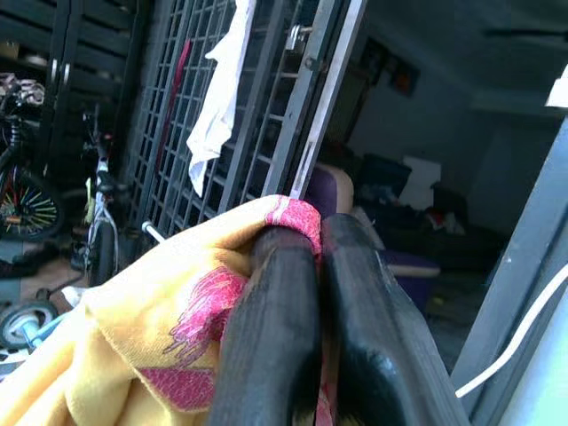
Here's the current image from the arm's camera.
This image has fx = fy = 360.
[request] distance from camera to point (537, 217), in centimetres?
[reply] Looks like 53.2 centimetres.
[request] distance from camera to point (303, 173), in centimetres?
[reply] Looks like 118.5 centimetres.
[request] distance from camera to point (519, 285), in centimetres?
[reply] Looks like 54.4 centimetres.
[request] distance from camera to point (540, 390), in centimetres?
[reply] Looks like 56.7 centimetres.
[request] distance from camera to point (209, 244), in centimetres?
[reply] Looks like 9.3 centimetres.
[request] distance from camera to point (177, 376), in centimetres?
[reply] Looks like 7.7 centimetres.
